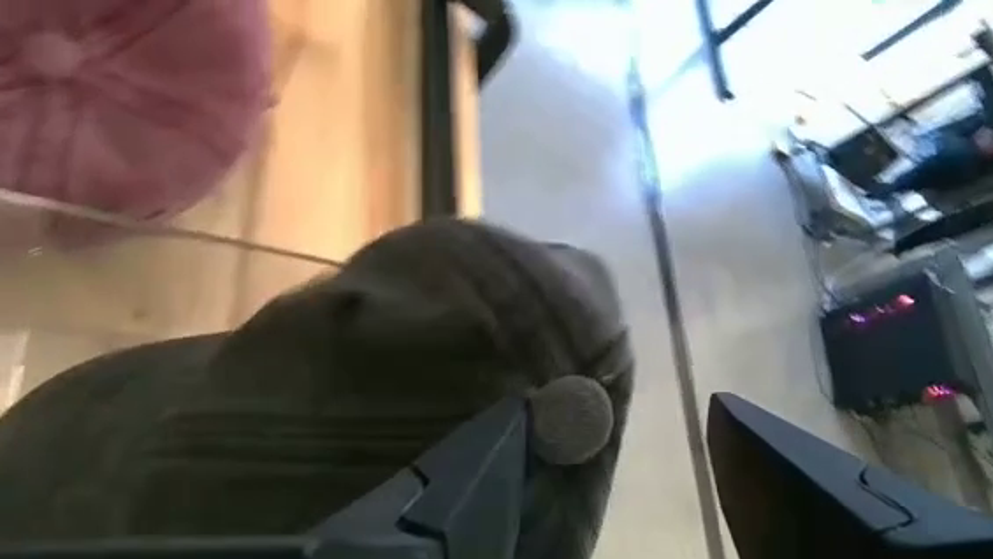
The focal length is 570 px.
[request] vertical offset, wrist-cam image, gripper line to the hat at <134, 76>
[A] up by 6.6 centimetres
[B] down by 6.6 centimetres
[reply] A
[request] How much more must the gripper move forward for its fingers to be level with the hat at <134, 76>?
[A] 6.8 centimetres
[B] 14.1 centimetres
[reply] B
[request] How far do I shift left or right to line up with the hat at <134, 76>?
[A] right by 18.1 centimetres
[B] left by 18.1 centimetres
[reply] B
